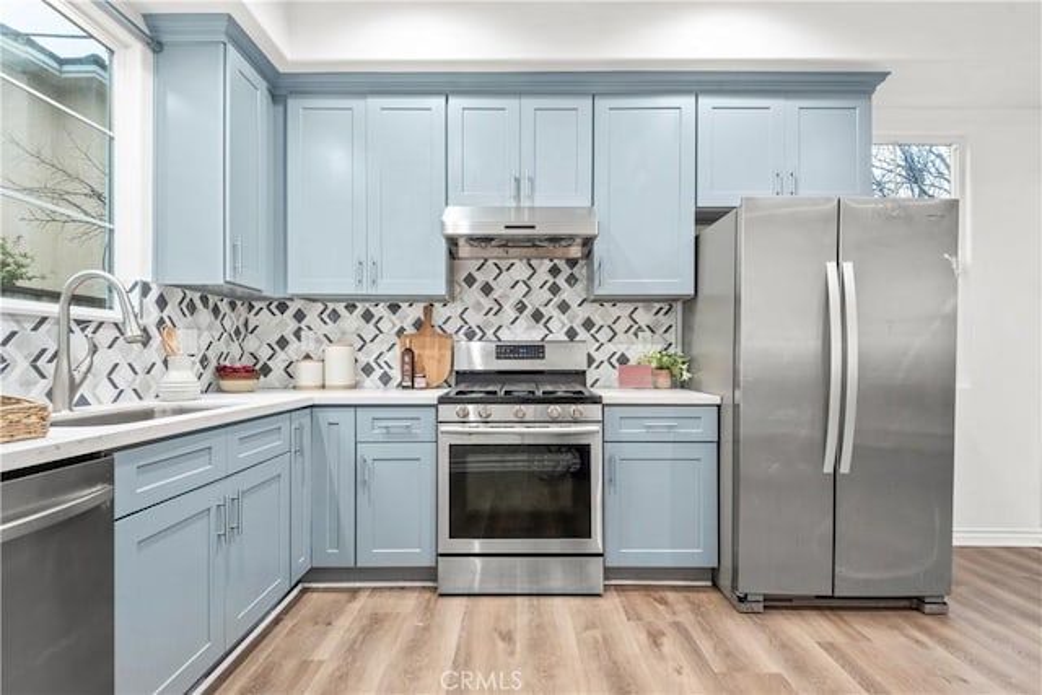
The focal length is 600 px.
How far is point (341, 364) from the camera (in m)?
3.346
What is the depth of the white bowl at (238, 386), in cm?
306.2
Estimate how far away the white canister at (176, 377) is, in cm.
242.6
